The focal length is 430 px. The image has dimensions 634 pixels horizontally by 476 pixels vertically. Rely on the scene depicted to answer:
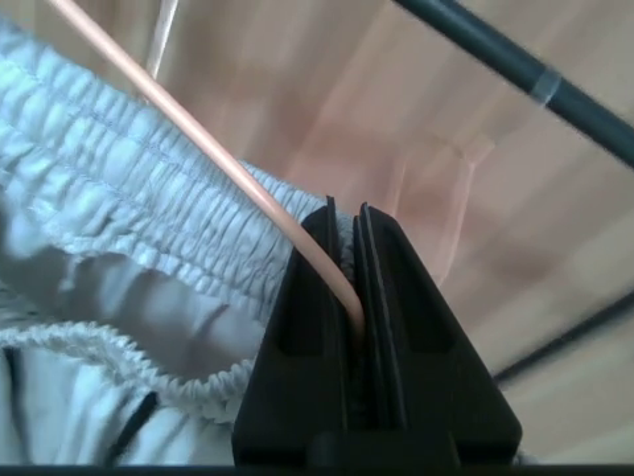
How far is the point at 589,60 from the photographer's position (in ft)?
1.853

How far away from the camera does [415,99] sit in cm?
65.2

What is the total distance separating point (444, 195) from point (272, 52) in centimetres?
37.7

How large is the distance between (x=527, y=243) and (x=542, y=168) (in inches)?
6.90

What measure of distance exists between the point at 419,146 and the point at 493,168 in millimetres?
128

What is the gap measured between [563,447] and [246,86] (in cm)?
110.8

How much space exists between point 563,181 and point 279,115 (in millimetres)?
479

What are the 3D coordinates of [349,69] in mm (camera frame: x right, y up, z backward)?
(47, 249, -632)

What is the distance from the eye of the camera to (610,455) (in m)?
0.987

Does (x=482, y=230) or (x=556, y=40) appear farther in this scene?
(x=482, y=230)

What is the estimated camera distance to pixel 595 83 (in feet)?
1.917

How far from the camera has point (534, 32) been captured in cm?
55.4

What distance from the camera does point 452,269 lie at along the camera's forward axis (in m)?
0.892

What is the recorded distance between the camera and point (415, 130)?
690mm

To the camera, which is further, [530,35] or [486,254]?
[486,254]

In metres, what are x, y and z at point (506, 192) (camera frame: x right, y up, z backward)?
(0.325, 0.078, -0.737)

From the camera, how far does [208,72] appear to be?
67.8 cm

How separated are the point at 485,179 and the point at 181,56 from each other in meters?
0.533

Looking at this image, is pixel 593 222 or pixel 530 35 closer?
pixel 530 35

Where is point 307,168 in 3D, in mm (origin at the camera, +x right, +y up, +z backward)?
(-19, 126, -778)

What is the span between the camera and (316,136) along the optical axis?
0.726m
